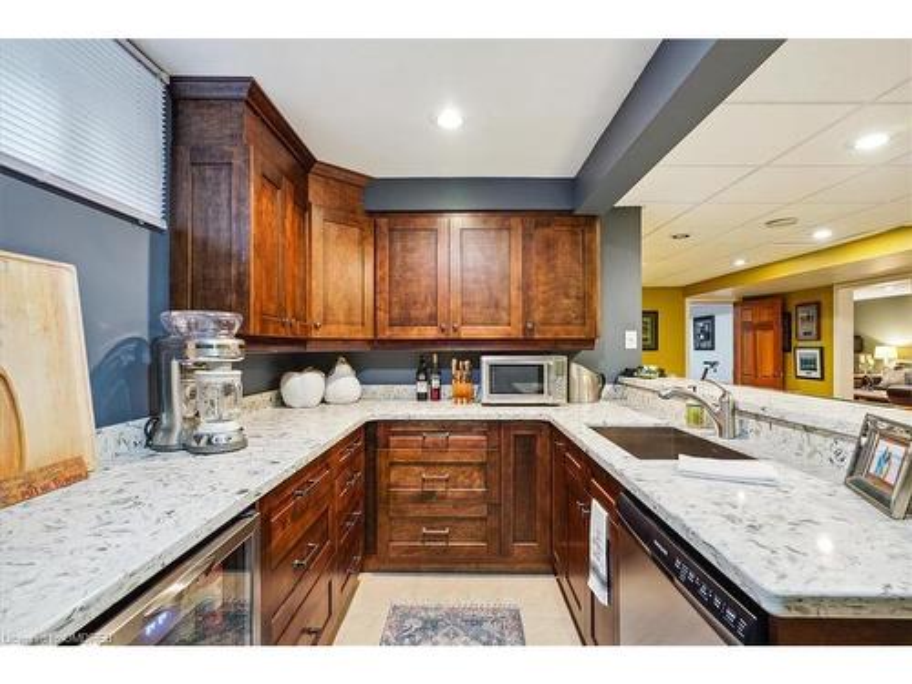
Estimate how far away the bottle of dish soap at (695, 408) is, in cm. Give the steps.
Opposite edges: (689, 385), (698, 428)
True size ≈ 20.0 cm
Apparent size = sqrt((698 - 689)^2 + (428 - 385)^2) = 44 px
Focal length ≈ 440 px
Depth = focal length * true size / apparent size = 440 * 20.0 / 44 = 200.0 cm
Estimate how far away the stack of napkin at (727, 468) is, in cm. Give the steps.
Opposite edges: (675, 466), (778, 473)
True size ≈ 30.1 cm
Apparent size = sqrt((778 - 675)^2 + (473 - 466)^2) = 103 px
Depth = focal length * true size / apparent size = 440 * 30.1 / 103 = 128.6 cm
